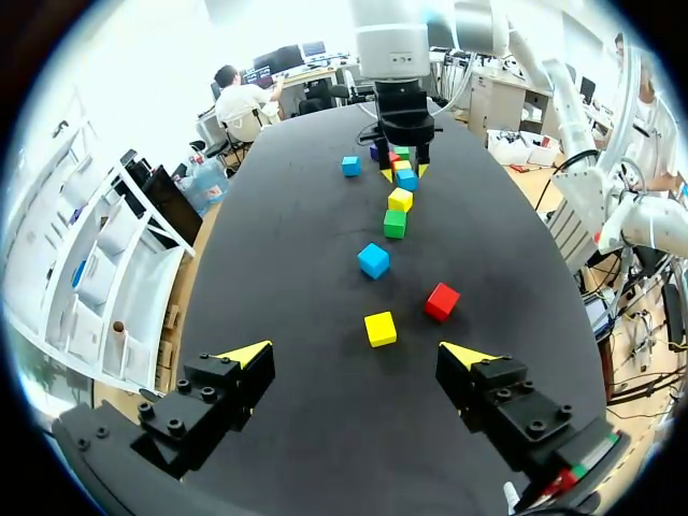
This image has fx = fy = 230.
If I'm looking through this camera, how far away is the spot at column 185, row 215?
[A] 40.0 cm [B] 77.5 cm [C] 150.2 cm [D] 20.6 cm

C

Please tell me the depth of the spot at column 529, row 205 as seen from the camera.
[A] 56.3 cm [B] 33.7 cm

B

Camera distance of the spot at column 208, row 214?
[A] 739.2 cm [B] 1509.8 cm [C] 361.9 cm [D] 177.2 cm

D

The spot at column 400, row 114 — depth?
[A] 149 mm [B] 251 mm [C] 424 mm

B

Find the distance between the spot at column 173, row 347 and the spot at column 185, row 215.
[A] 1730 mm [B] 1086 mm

B

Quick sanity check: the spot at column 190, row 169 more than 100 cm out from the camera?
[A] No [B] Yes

B

